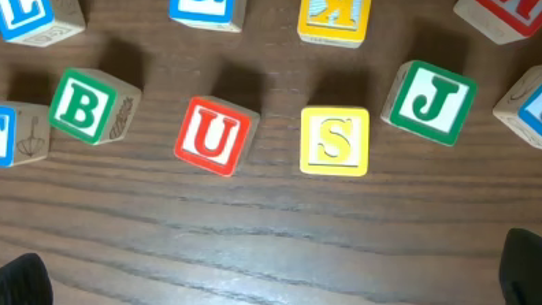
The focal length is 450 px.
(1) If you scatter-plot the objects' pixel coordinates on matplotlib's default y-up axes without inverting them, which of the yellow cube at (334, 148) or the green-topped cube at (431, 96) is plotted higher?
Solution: the yellow cube
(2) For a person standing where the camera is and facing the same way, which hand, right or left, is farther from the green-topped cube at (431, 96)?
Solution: left
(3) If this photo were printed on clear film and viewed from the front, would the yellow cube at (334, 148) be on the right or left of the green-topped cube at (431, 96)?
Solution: left
